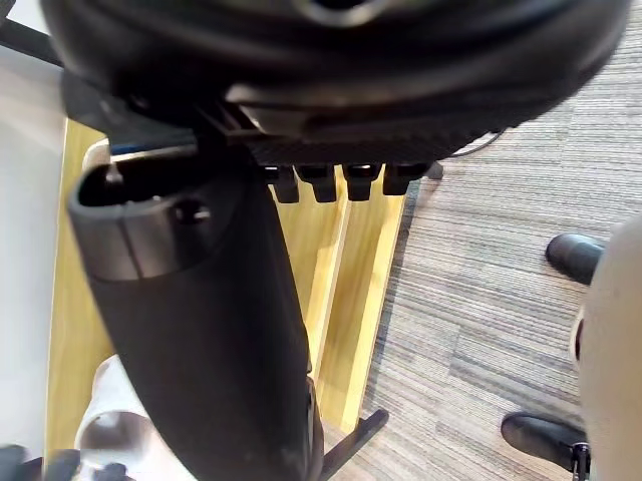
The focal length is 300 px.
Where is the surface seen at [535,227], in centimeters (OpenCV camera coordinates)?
(34.1, -2.5, 49.9)

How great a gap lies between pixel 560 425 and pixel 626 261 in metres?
0.476

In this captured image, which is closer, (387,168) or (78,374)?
(387,168)

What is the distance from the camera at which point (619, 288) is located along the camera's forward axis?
143mm

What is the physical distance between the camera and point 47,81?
0.300 metres

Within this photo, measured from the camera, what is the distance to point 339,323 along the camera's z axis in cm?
56.9

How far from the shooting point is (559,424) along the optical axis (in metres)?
0.465

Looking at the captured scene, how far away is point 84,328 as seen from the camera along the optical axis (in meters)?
0.353

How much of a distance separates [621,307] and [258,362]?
0.172 m

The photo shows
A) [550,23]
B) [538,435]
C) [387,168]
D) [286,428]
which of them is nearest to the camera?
[550,23]

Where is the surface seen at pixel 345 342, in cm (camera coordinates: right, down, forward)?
(3.1, 18.8, 56.9)

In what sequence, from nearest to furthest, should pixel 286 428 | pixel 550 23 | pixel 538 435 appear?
pixel 550 23 → pixel 286 428 → pixel 538 435

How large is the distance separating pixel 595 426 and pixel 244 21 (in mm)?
212

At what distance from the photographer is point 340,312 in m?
0.567

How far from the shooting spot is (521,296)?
0.506 m

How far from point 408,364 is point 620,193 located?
45.2 centimetres

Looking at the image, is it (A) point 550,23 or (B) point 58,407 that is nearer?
(A) point 550,23

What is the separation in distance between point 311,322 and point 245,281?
0.371m

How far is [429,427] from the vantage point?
584 millimetres

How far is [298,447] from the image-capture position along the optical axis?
0.224 ft

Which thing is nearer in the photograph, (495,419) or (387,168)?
(387,168)

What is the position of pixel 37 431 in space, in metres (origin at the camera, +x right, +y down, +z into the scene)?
(-0.348, 0.225, 0.341)

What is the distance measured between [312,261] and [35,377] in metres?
0.347
